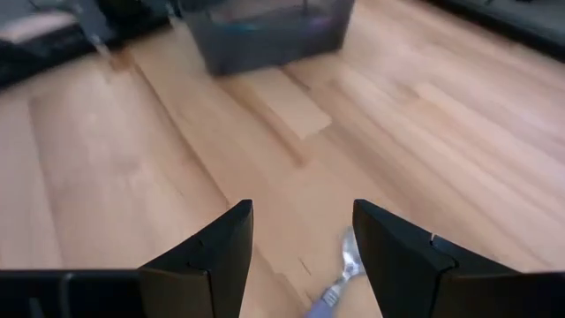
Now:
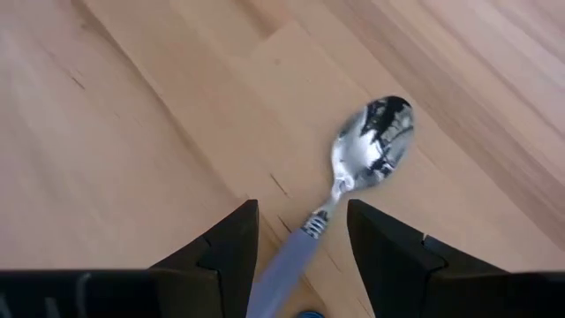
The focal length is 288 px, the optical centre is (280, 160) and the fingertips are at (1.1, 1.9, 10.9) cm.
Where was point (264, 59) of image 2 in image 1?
[297, 183]
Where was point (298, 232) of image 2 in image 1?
[319, 302]
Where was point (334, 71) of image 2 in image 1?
[344, 192]
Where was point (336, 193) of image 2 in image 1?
[346, 275]
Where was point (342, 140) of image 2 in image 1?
[348, 237]
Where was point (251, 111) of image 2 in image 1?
[288, 216]
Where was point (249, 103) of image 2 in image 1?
[287, 211]
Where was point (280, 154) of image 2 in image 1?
[307, 245]
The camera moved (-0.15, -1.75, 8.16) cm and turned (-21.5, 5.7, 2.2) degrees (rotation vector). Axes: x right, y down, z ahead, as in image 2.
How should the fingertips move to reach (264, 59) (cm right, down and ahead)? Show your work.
In image 1: (297, 183)
Lens distortion: small
With the camera's turn undone = (297, 183) rotated by (21.5, -5.7, -2.2) degrees = (267, 72)
Shift in y = 72 − 59 = 13 px
Pixels from centre = 72 − 160 = -88 px
Depth = (focal length × move down − pixels from centre × move ahead) / shift = (288 × (-1.75) − (-88) × 8.16) / 13 = (-504 − (-718.08)) / 13 = 214.08 / 13 = 16.5 cm
Right of the camera = (x − centre x) × depth / focal length = (264 − 280) × 16.5 / 288 = -0.9 cm
Down from the camera = (y − centre y) × depth / focal length = (59 − 160) × 16.5 / 288 = -5.8 cm
Offset = (right, down, depth) − fingertips = (-0.9, -5.8, 16.5) − (1.1, 1.9, 10.9) = (-2.0, -7.7, 5.6) cm
Would the fingertips close on that exact spot? no
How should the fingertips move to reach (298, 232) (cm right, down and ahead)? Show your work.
In image 1: (319, 302)
Lens distortion: small
With the camera's turn undone = (319, 302) rotated by (21.5, -5.7, -2.2) degrees = (290, 182)
Shift in y = 182 − 232 = -50 px
Pixels from centre = 182 − 160 = 22 px
Depth = (focal length × move down − pixels from centre × move ahead) / shift = (288 × (-1.75) − 22 × 8.16) / (-50) = (-504 − 179.52) / (-50) = -683.52 / (-50) = 13.7 cm
Right of the camera = (x − centre x) × depth / focal length = (298 − 280) × 13.7 / 288 = 0.9 cm
Down from the camera = (y − centre y) × depth / focal length = (232 − 160) × 13.7 / 288 = 3.4 cm
Offset = (right, down, depth) − fingertips = (0.9, 3.4, 13.7) − (1.1, 1.9, 10.9) = (-0.2, 1.5, 2.8) cm
Would the fingertips close on that exact spot? no
